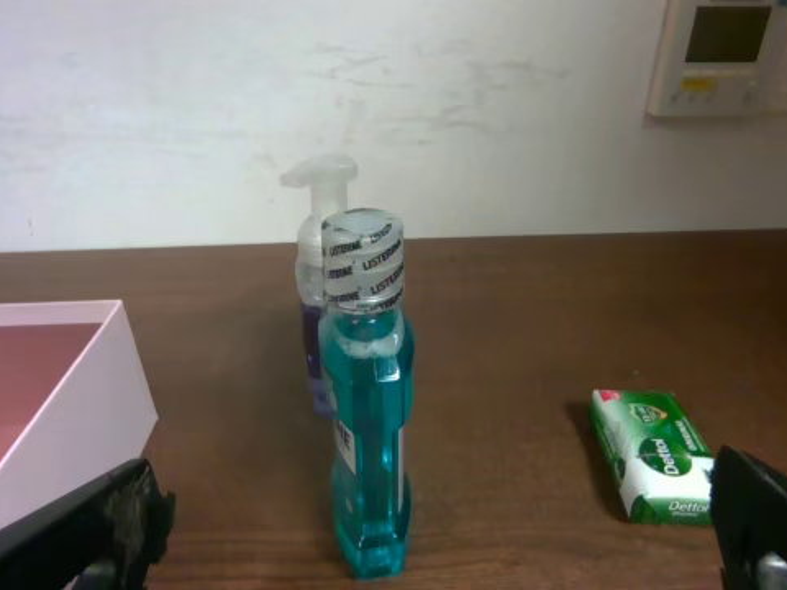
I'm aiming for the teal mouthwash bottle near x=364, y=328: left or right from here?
Confirmed: left.
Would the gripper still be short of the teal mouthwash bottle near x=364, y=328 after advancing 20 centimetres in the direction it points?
no
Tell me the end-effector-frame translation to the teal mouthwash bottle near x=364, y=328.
Move 0.019 metres to the left, 0.026 metres down and 0.108 metres forward.
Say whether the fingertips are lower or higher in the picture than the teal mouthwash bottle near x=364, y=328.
In the picture, the fingertips appear lower than the teal mouthwash bottle near x=364, y=328.
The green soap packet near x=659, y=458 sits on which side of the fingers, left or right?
Easy: right.
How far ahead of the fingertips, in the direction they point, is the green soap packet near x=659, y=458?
Roughly 0.155 metres.
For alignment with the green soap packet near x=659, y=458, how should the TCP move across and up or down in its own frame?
The alignment correction needed for the green soap packet near x=659, y=458 in the gripper frame is 0.134 metres to the right and 0.131 metres down.
